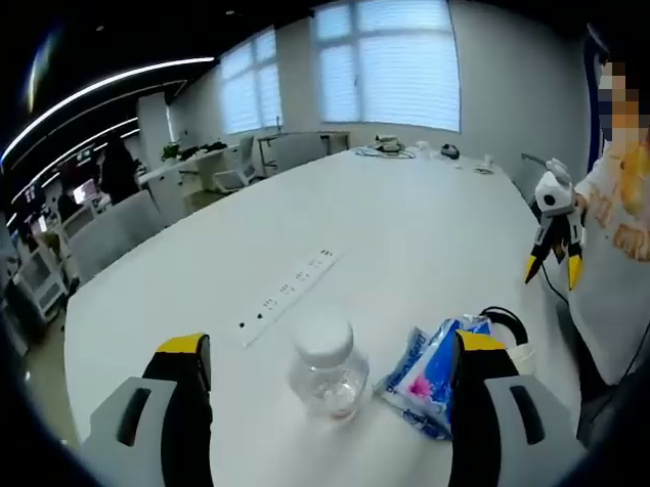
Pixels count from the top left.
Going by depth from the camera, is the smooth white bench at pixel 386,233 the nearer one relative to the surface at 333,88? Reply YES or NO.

YES.

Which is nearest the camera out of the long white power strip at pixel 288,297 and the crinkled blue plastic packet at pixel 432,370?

the crinkled blue plastic packet

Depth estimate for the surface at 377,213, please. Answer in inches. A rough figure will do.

Depth: 24 inches.

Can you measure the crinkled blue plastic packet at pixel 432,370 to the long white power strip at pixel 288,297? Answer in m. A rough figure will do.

Roughly 0.25 metres.

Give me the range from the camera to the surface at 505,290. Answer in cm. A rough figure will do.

The camera is 31 centimetres from the surface at 505,290.

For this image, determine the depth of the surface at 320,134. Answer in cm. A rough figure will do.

Around 212 centimetres.

